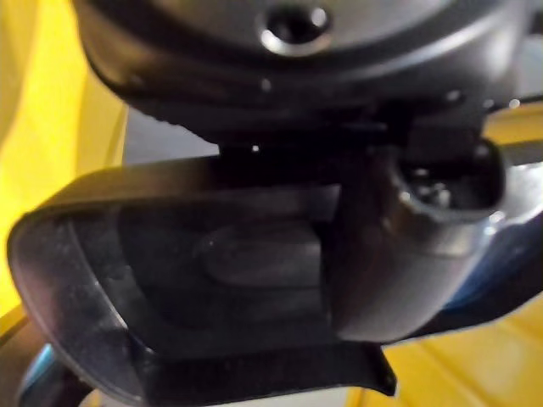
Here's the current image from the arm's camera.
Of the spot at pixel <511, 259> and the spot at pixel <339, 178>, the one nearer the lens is the spot at pixel <339, 178>.
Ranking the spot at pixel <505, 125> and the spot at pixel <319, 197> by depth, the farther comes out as the spot at pixel <505, 125>.
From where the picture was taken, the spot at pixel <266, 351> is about 157 mm away.
